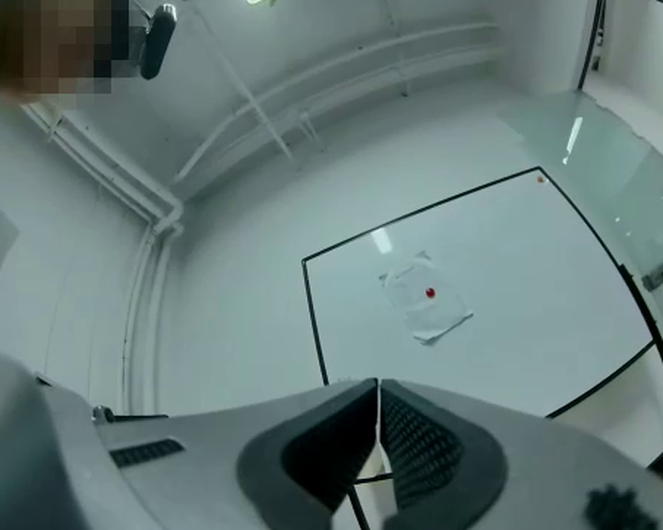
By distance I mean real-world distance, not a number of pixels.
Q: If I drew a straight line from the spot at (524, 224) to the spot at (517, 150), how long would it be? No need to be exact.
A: About 97 cm.
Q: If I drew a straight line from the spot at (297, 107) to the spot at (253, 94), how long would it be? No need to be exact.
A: About 50 cm.
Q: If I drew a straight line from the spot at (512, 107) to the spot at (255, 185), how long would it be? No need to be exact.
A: About 235 cm.
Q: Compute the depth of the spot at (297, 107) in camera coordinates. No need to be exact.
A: Depth: 186 cm.
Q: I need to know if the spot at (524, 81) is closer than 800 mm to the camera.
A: no
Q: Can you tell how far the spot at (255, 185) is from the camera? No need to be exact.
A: Its depth is about 227 cm.
